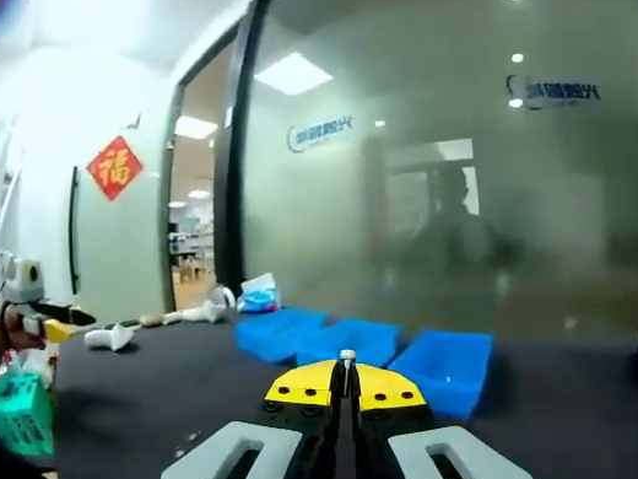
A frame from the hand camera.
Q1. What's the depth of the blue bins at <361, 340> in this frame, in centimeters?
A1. Estimated at 47.4 centimeters.

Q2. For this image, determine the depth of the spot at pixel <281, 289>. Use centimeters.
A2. The spot at pixel <281, 289> sits about 84.5 centimeters away.

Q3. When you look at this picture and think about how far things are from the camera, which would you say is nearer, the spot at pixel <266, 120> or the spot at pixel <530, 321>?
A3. The spot at pixel <530, 321> is closer.

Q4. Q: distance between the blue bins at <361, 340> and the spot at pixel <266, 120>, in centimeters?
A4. About 80.0 centimeters apart.

